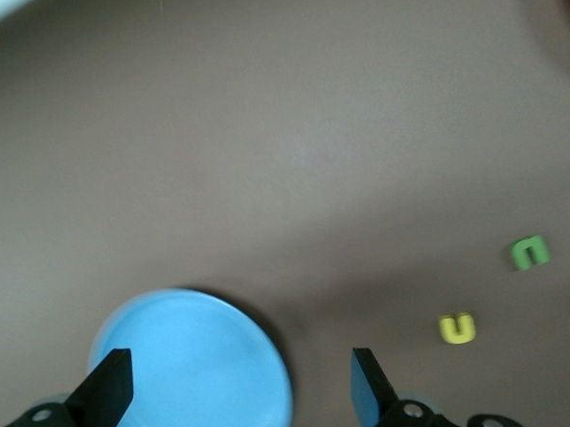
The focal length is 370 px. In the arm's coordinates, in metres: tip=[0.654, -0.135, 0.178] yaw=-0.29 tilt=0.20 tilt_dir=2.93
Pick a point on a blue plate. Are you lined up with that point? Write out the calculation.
Blue plate: pixel (191, 365)
Where the gripper would land: (294, 261)
Gap right in the image ≈ -0.101 m
Gap up in the image ≈ -0.104 m
Image right, in the arm's axes = (cos(yaw), sin(yaw)) = (cos(-0.29), sin(-0.29)) = (0.958, -0.286)
Image up, in the arm's axes = (-sin(yaw), cos(yaw)) = (0.286, 0.958)
Move = gap right × image right + gap up × image up = -0.101 × (0.958, -0.286) + (-0.104) × (0.286, 0.958) = (-0.127, -0.071) m
New position = tip + move = (0.654, -0.135) + (-0.127, -0.071) = (0.527, -0.206) m
Distance to move = √((-0.127)² + (-0.071)²) = 0.145 m
Lined up (within 0.02 m)? 0.145 ≥ 0.02, so no
